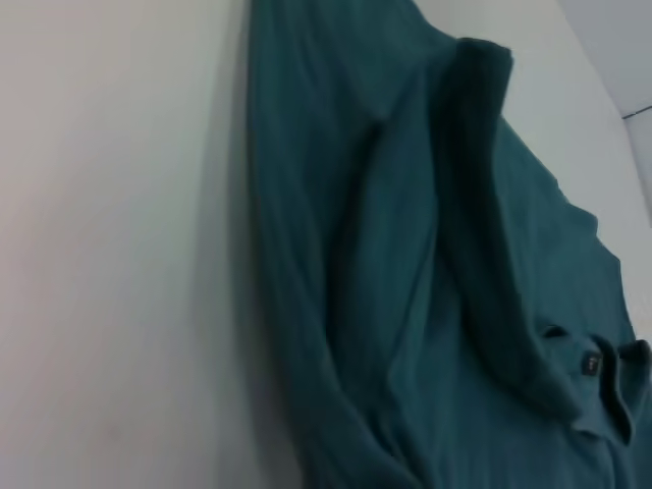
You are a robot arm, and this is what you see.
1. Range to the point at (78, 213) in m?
0.167
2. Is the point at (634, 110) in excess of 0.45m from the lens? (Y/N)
Y.
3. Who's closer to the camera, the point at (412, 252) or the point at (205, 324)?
point at (205, 324)
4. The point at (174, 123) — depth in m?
0.207
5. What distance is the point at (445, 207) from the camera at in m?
0.280
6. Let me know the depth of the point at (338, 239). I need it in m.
0.245
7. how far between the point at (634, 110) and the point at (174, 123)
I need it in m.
1.058
